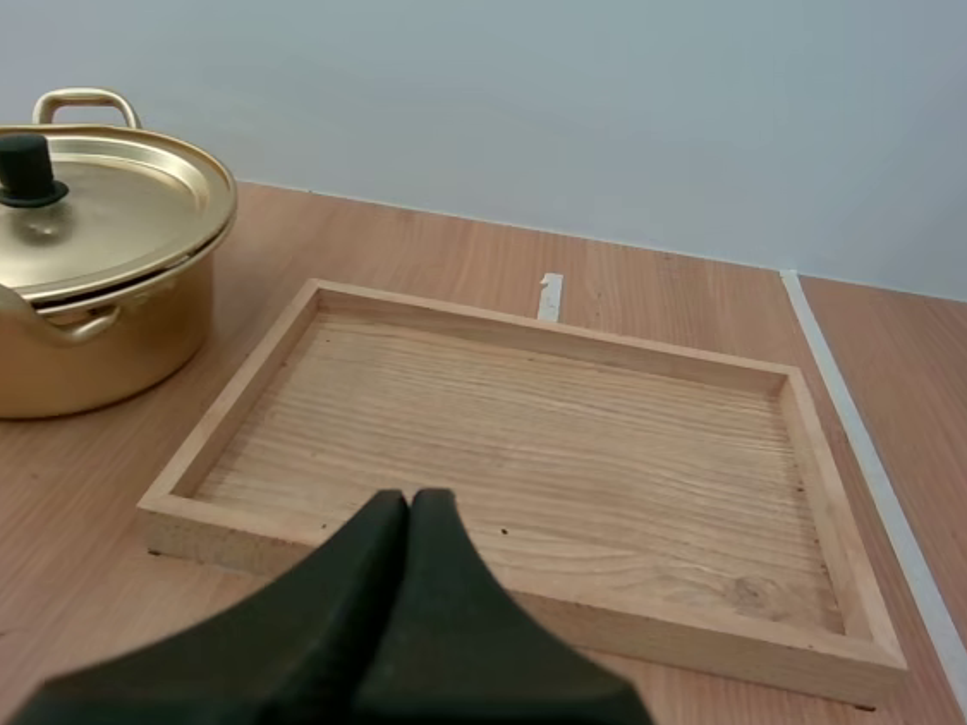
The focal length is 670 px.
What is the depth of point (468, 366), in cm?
33.4
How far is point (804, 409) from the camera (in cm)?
31.0
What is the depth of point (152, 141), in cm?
35.6
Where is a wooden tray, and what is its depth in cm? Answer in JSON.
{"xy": [521, 435], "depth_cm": 30.0}
